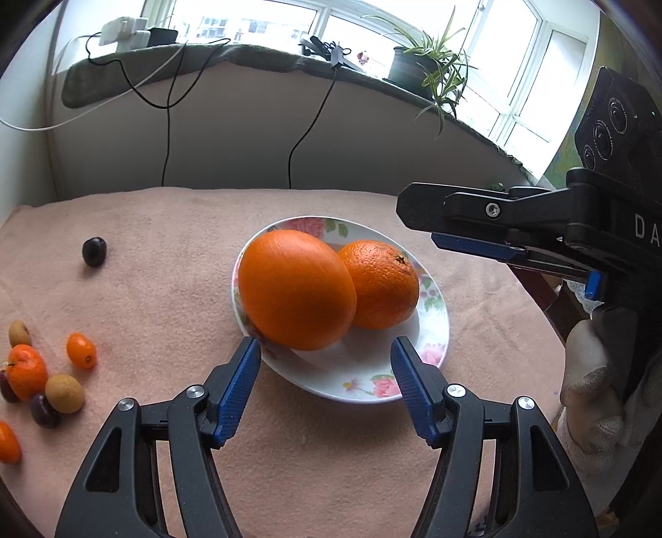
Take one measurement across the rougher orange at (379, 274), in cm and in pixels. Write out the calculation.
Actual size ≈ 6.7 cm
Opposite edges: (373, 240), (390, 327)
Size in pixels = √((390 − 373)² + (327 − 240)²) = 89 px
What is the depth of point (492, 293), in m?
0.31
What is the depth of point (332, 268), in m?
0.14
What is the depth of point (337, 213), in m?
0.32
